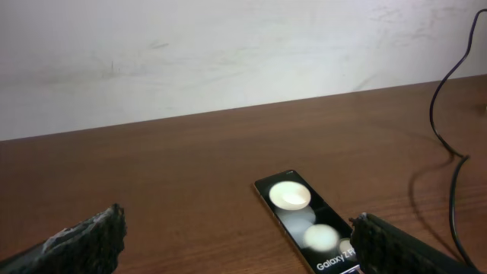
Is the phone at (300, 221) to the gripper's left or to its right?
1: right 2: left
Answer:
1: right
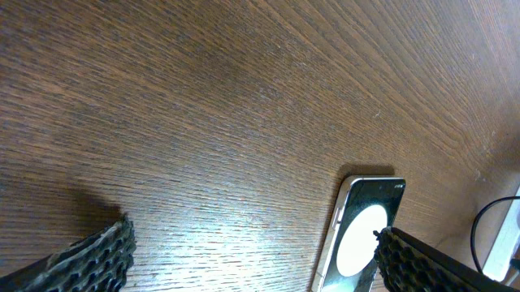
Is the phone to the gripper's left or to its right?
1: right 2: left
Answer:
1: right
